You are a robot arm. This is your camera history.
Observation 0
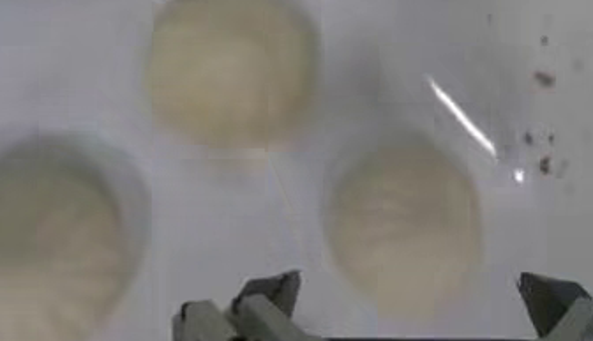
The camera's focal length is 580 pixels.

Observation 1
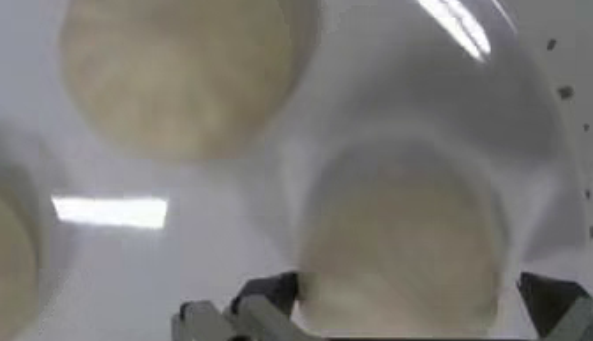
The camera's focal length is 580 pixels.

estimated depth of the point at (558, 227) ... 23.4 cm
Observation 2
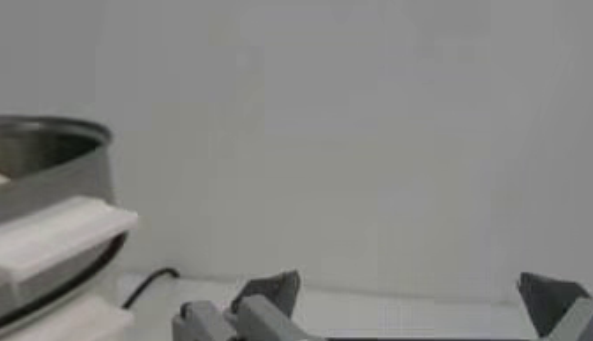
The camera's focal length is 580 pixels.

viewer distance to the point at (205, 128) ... 66.1 cm
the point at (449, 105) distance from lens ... 55.1 cm
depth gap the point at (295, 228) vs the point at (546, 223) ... 10.6 cm
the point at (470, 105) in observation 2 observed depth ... 54.3 cm
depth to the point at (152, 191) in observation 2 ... 70.9 cm
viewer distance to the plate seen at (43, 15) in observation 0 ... 27.3 cm
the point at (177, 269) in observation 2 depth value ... 72.4 cm
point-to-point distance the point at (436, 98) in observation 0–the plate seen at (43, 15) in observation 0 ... 19.4 cm
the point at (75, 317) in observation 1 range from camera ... 24.5 cm
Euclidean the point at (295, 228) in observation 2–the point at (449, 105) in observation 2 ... 22.0 cm
